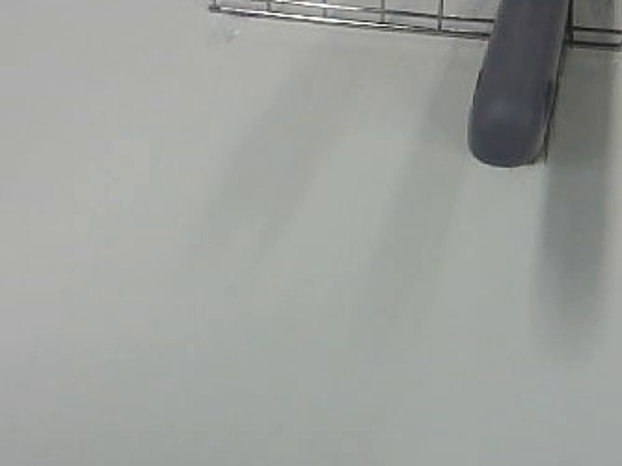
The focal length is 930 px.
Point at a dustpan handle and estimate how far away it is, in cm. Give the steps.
Position in the image: (516, 82)
Endpoints: (495, 24), (563, 38)
Apparent size = √((563 − 495)² + (38 − 24)²) = 69 px
Actual size ≈ 2.6 cm
Distance from the camera = focal length × actual size ÷ apparent size = 930 × 2.6 ÷ 69 = 35.0 cm
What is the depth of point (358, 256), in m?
0.457
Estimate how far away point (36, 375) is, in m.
0.418
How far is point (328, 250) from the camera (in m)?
0.460
